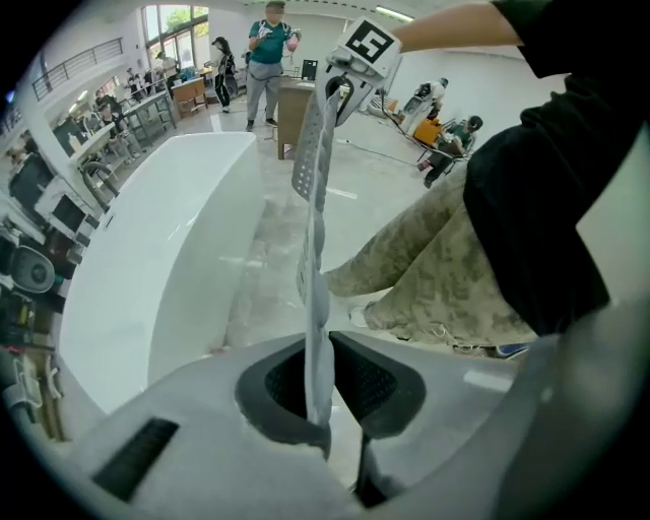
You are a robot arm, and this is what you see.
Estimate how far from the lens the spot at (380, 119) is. ~2.94 metres
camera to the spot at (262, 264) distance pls ~0.99 metres
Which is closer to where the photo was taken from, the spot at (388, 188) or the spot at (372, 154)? the spot at (388, 188)
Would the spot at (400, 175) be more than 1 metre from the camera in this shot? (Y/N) Y
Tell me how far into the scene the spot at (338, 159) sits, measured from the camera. ~1.68 metres
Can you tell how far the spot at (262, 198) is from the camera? ~1.08 metres
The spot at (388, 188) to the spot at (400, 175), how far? ~0.48 metres
